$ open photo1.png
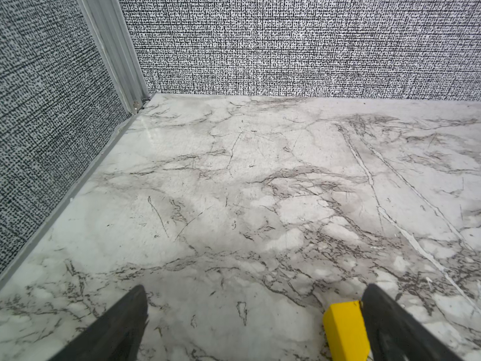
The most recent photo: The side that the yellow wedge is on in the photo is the right.
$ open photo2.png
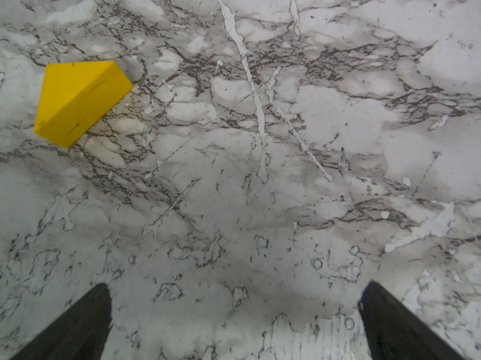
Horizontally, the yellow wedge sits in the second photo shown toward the left.
